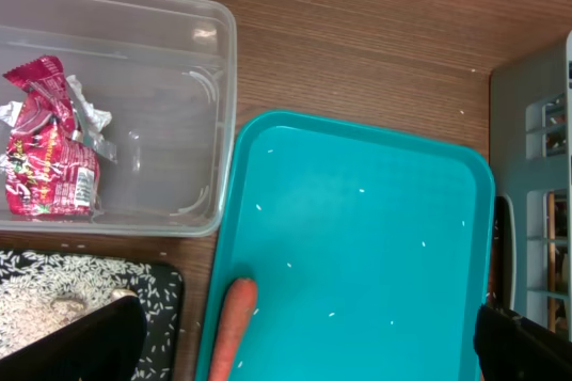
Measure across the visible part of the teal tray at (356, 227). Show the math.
Actual size ~ 30.3 cm
Opposite edges: (217, 245), (487, 269)
Size in pixels = sqrt((487 - 217)**2 + (269 - 245)**2) = 271 px
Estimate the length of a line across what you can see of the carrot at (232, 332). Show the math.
Actual size ~ 2.4 cm
Opposite edges: (218, 328), (243, 336)
Size in pixels = sqrt((243 - 218)**2 + (336 - 328)**2) = 26 px
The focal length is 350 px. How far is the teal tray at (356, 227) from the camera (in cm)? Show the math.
Distance from the camera = focal length * actual size / size in pixels = 350 * 30.3 / 271 = 39.1 cm
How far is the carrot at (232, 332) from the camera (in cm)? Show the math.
Distance from the camera = focal length * actual size / size in pixels = 350 * 2.4 / 26 = 32.3 cm
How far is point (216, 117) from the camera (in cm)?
36.5
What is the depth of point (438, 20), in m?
0.433
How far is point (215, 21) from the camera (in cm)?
28.0
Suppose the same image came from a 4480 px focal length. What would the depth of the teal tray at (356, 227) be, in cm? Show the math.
Distance from the camera = focal length * actual size / size in pixels = 4480 * 30.3 / 271 = 500.9 cm
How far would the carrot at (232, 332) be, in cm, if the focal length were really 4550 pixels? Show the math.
Distance from the camera = focal length * actual size / size in pixels = 4550 * 2.4 / 26 = 420.0 cm
